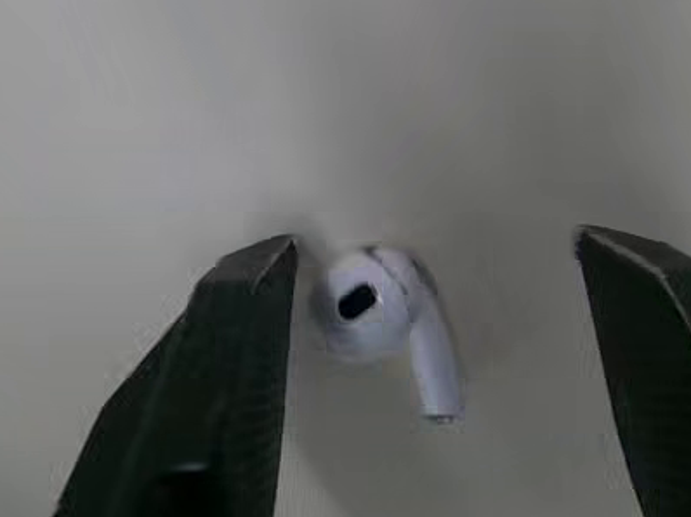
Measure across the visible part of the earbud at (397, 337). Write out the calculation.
True span ≈ 1.7 cm
Endpoints: (342, 358), (443, 321)
Span in pixels = √((443 - 342)² + (358 - 321)²) = 108 px
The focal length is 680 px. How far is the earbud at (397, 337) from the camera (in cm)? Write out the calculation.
Depth = focal length × true span / span in pixels = 680 × 1.7 / 108 = 10.7 cm
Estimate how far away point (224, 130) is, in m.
0.098
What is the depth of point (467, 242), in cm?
10.4
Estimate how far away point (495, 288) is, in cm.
10.5
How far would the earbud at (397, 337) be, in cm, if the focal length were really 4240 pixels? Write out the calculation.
Depth = focal length × true span / span in pixels = 4240 × 1.7 / 108 = 66.7 cm
